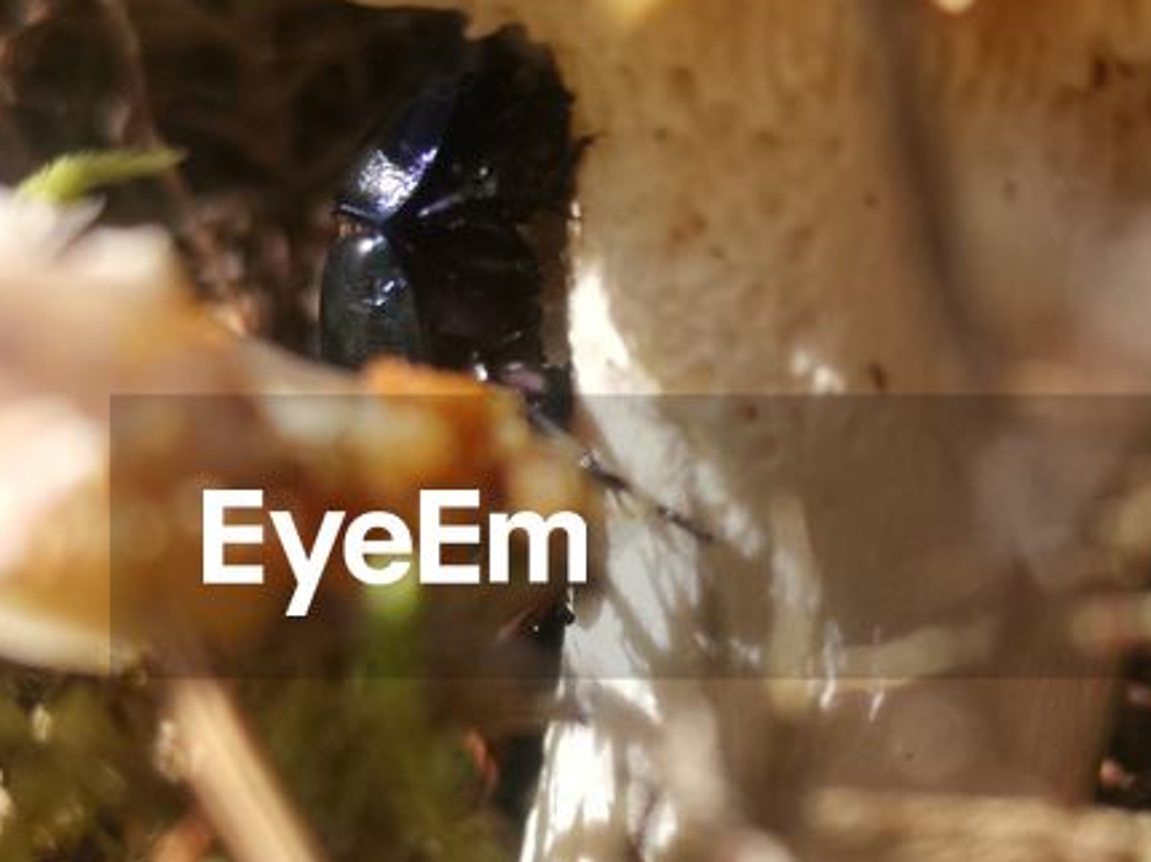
- camera depth of the black beetle (cm): 17.7
- the mushroom stem depth value (cm): 15.7
- sensor-to-pixel (895, 472) distance (cm): 15.7
- 3D dist the mushroom stem at (820, 424) to the black beetle at (456, 226) (cm): 2.8
